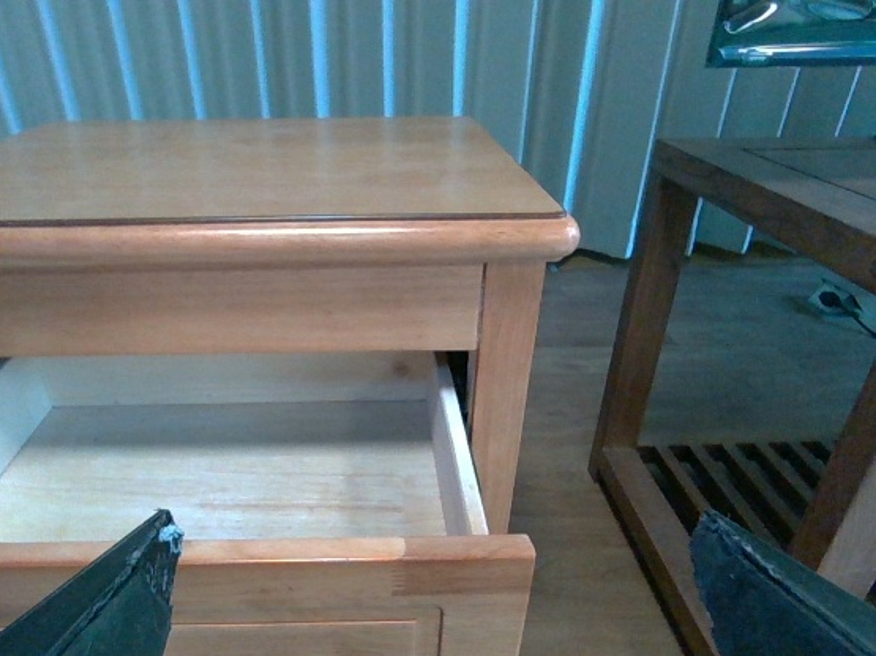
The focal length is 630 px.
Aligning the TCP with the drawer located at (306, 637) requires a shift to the left.
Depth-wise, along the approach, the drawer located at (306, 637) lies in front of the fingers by 11.9 centimeters.
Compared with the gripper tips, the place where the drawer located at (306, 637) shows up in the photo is lower.
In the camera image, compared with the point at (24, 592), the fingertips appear higher.
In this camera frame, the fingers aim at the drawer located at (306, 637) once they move down.
